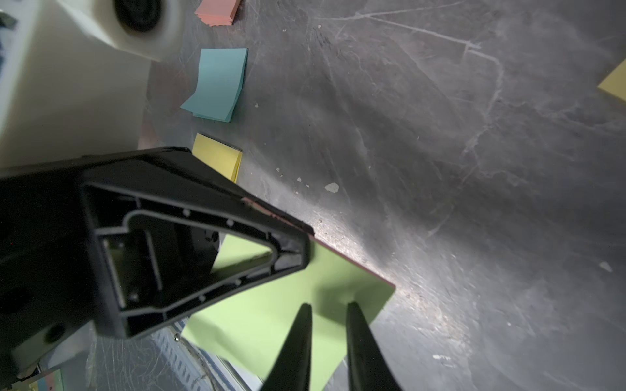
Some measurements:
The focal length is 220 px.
Q1. Would a move to the left bring the gripper in line with the green page near (240,329)? (yes/no)
A1. yes

Q2. Up or down, in the image from the gripper's camera, to point the fingers at the green page near (240,329)? Tell me briefly.
A2. In the picture, down.

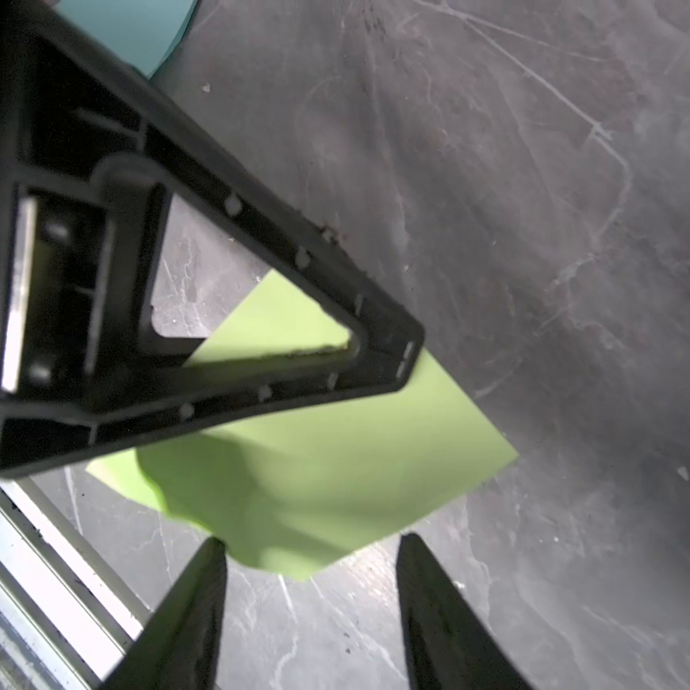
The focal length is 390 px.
Q3. Up or down, in the image from the gripper's camera, to point the fingers at the green page near (302,485)? Tell me briefly.
A3. In the picture, up.

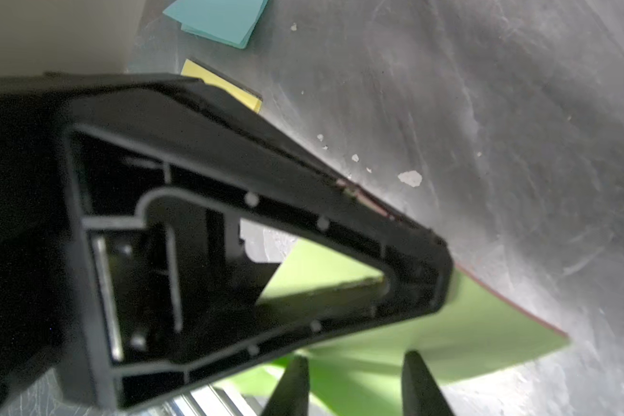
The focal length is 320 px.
Q4. Up or down, in the image from the gripper's camera, to point the fingers at the green page near (480,335)? Tell me briefly.
A4. In the picture, up.

